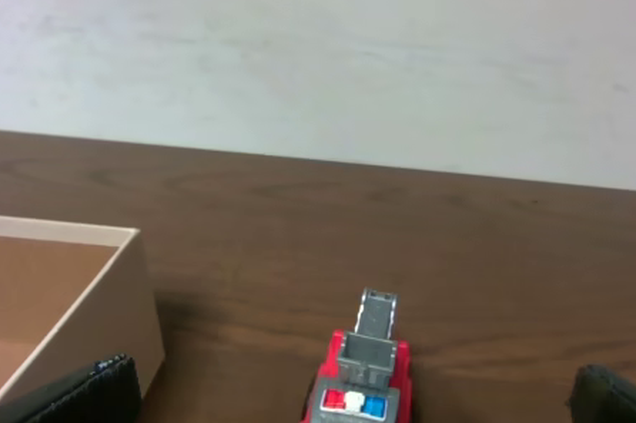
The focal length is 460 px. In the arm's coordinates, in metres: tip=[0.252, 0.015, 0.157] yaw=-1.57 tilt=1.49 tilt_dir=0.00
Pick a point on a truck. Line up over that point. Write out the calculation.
Truck: at (355, 409)
Spot straight below the gripper: below the image
Offset right in the image ≈ 0.003 m
Offset up in the image ≈ 0.077 m
Image right, in the arm's axes = (cos(yaw), sin(yaw)) = (cos(-1.57), sin(-1.57)) = (0.001, -1.000)
Image up, in the arm's axes = (-sin(yaw), cos(yaw)) = (1.000, 0.001)
Move = offset right * image right + offset up * image up = 0.003 * (0.001, -1.000) + 0.077 * (1.000, 0.001) = (0.077, -0.003) m
Target = tip + move = (0.252, 0.015) + (0.077, -0.003) = (0.329, 0.012) m
Distance to move = sqrt(0.077^2 + (-0.003)^2) = 0.077 m
Lined up before the move (within 0.02 m)? 0.077 >= 0.02, so no
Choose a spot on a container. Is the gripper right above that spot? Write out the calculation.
Container: at (72, 315)
Spot straight below the gripper: below the image
Offset right in the image ≈ -0.123 m
Offset up in the image ≈ 0.092 m
Image right, in the arm's axes = (cos(yaw), sin(yaw)) = (cos(-1.57), sin(-1.57)) = (0.001, -1.000)
Image up, in the arm's axes = (-sin(yaw), cos(yaw)) = (1.000, 0.001)
Move = offset right * image right + offset up * image up = -0.123 * (0.001, -1.000) + 0.092 * (1.000, 0.001) = (0.092, 0.123) m
Target = tip + move = (0.252, 0.015) + (0.092, 0.123) = (0.344, 0.138) m
Distance to move = sqrt(0.092^2 + 0.123^2) = 0.154 m
Lined up (within 0.02 m)? 0.154 >= 0.02, so no
